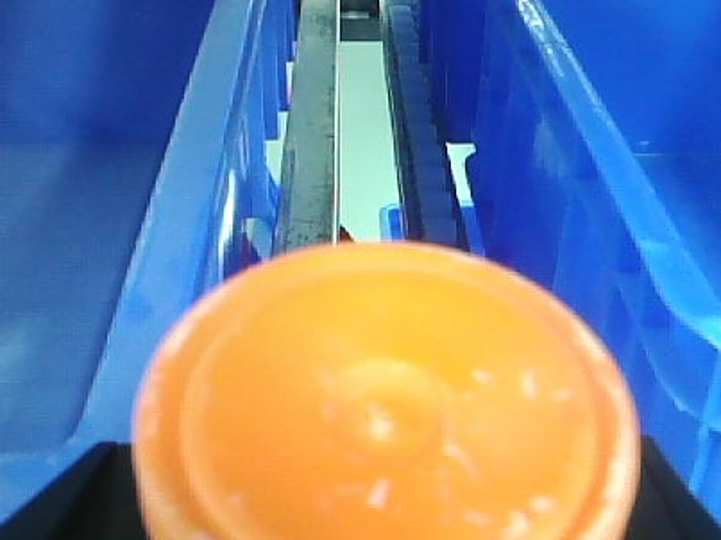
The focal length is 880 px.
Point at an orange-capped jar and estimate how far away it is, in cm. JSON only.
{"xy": [389, 428], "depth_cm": 8.2}
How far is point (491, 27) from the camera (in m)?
0.490
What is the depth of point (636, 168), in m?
0.276
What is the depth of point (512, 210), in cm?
45.8
